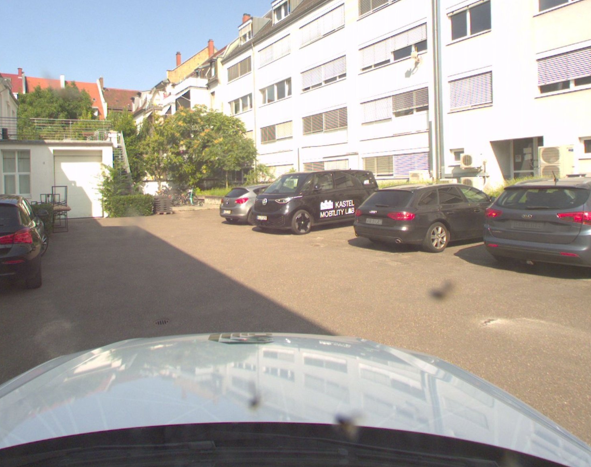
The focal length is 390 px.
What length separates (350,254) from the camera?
8641 millimetres

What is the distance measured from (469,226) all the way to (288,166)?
20.1 metres

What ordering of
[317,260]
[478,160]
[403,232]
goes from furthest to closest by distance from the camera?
[478,160]
[403,232]
[317,260]

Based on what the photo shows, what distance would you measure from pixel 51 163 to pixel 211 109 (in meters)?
14.3

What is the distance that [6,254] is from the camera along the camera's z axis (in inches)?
189

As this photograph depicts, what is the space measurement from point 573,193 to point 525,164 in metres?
14.7

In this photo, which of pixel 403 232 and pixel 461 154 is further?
pixel 461 154

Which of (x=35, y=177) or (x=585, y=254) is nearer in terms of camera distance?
(x=585, y=254)

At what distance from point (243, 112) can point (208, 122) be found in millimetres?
3801

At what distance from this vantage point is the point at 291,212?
1162 cm

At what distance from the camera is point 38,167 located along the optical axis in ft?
58.2

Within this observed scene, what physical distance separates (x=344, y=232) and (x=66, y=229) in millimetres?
9827

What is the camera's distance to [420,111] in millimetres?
19768

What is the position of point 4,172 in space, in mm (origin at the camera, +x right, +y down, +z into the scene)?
(-14596, -2867, 17388)

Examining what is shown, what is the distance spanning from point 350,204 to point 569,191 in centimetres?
710

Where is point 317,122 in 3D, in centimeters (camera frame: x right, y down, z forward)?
(142, -777, 2760)

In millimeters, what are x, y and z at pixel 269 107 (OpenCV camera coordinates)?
(-2140, -9561, 29322)

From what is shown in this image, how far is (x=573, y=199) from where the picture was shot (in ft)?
20.8

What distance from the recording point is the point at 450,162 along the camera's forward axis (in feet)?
61.9

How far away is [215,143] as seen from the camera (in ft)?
90.3

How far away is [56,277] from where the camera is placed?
6.26 m

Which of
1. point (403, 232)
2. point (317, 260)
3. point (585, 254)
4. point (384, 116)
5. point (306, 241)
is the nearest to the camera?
point (585, 254)

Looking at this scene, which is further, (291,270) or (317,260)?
(317,260)
